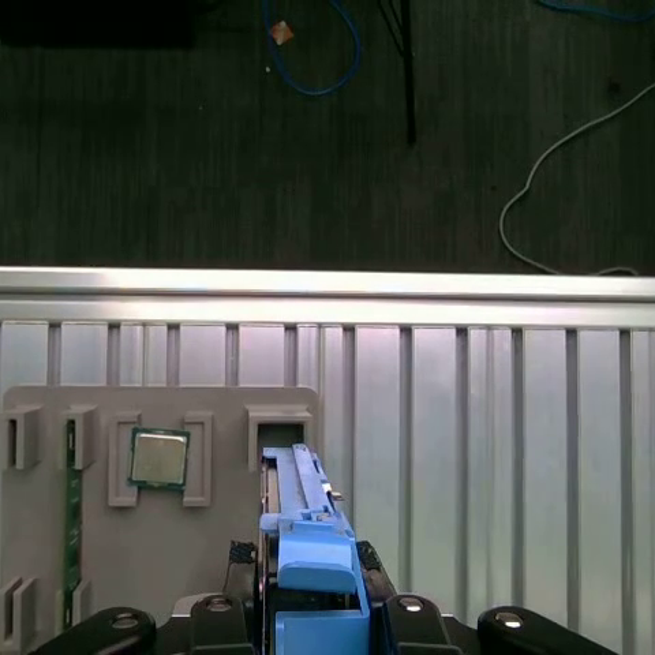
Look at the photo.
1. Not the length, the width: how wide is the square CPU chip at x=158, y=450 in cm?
3.3 cm
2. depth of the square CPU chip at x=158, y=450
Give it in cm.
34.1 cm
